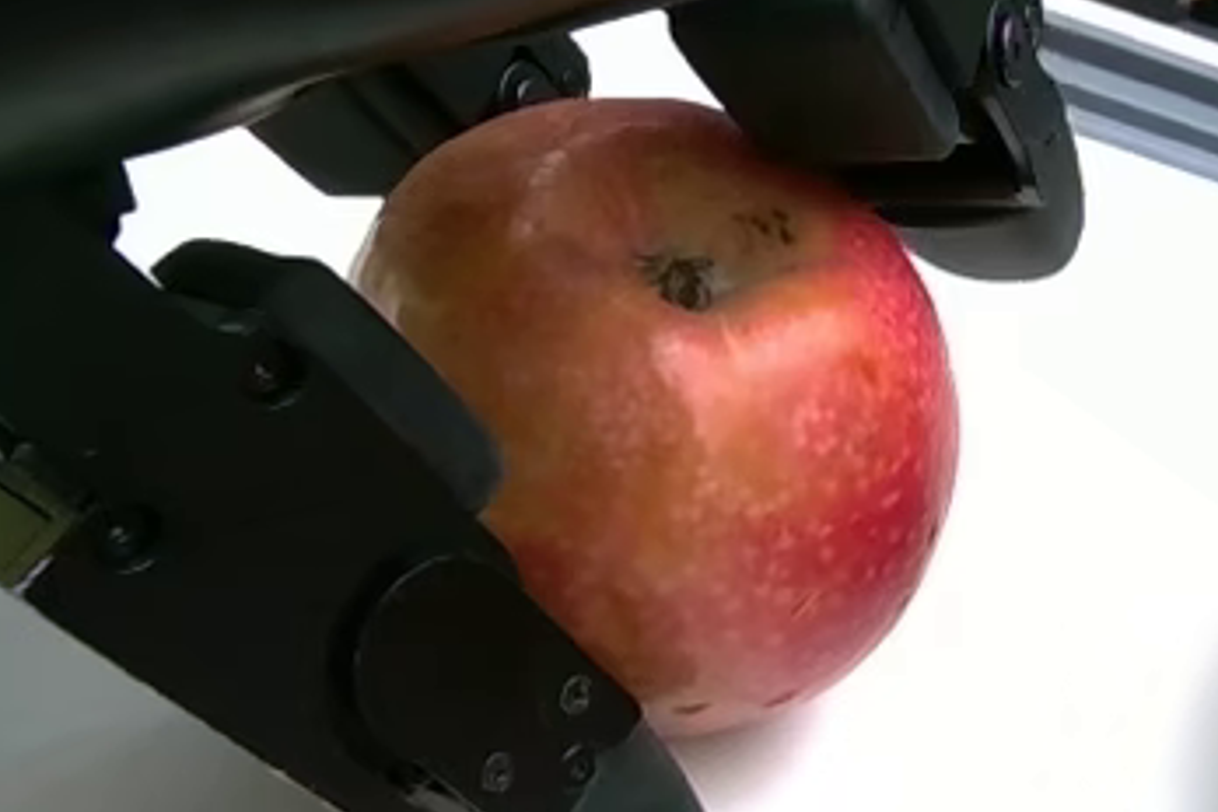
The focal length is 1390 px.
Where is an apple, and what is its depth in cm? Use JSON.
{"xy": [694, 341], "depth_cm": 12.6}
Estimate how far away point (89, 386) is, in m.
0.079
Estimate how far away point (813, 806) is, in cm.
16.1
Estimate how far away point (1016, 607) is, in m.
0.202
